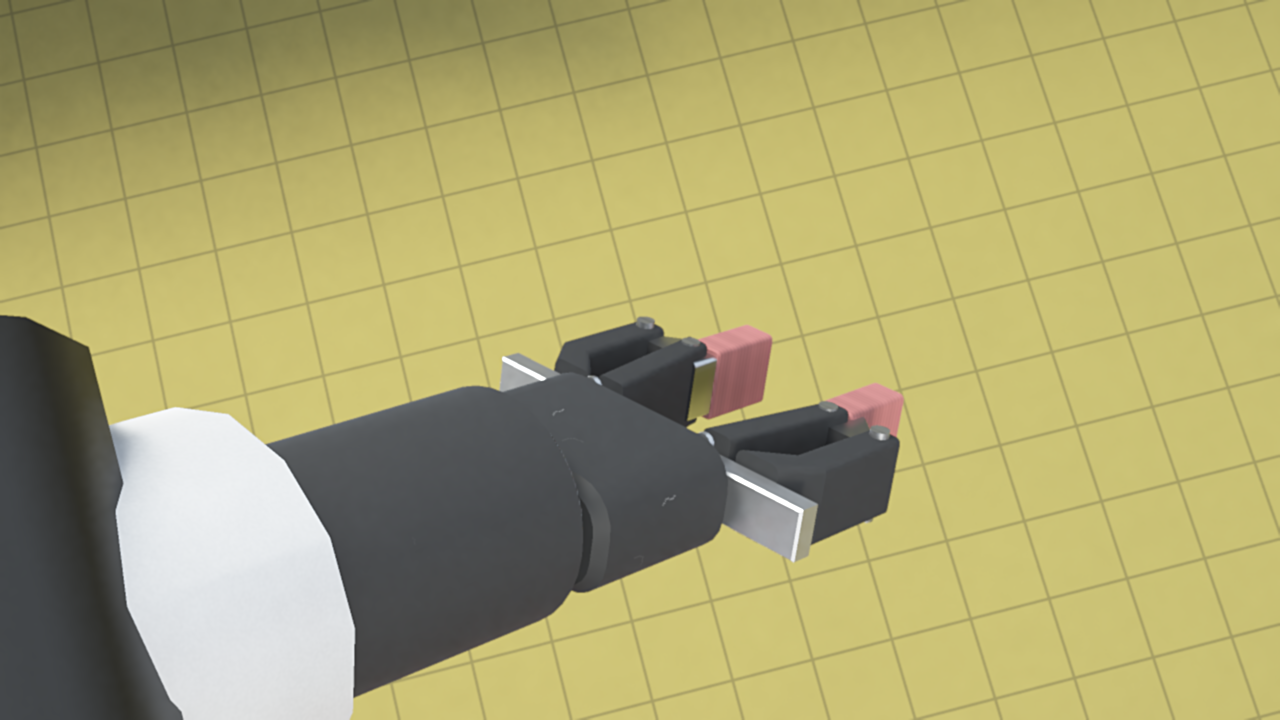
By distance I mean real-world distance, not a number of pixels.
The straight-line distance between point (1067, 292) and point (896, 405) is 0.25 meters.
From the viewpoint of this photo, point (896, 405) is 0.49 meters away.
The camera's distance to point (979, 366) comes out to 0.71 meters.
As for point (500, 522) and point (897, 598), the farther away is point (897, 598).
The camera sees point (1067, 292) at a depth of 0.72 meters.
From the lens, point (834, 266) is about 0.72 meters away.
